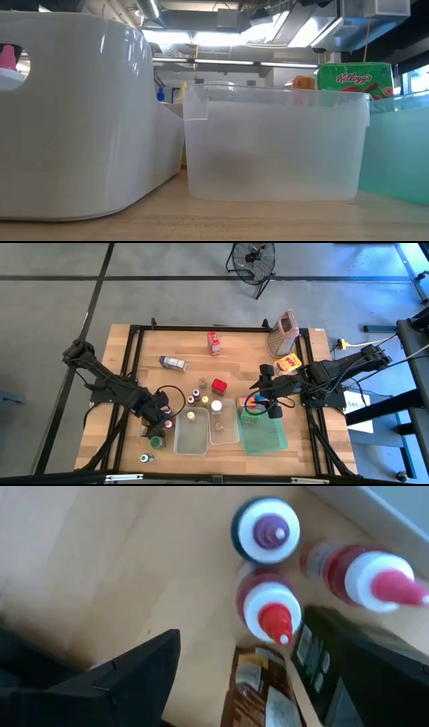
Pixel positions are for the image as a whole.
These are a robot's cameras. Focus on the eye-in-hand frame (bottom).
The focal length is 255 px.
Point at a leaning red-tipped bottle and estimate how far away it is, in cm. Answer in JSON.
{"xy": [363, 579], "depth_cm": 12.3}
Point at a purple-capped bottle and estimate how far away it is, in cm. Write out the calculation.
Position in the image: (267, 528)
Opposite edges: (265, 497), (265, 564)
Span in the image = 564 - 497 = 67 px
Real span ≈ 3.0 cm
Depth = focal length × real span / span in the image = 255 × 3.0 / 67 = 11.4 cm
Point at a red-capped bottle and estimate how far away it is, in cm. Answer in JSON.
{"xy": [269, 613], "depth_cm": 11.8}
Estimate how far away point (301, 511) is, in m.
0.20
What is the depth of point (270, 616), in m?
0.12
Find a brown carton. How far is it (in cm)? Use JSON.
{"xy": [256, 696], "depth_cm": 17.8}
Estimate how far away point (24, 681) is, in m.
0.20
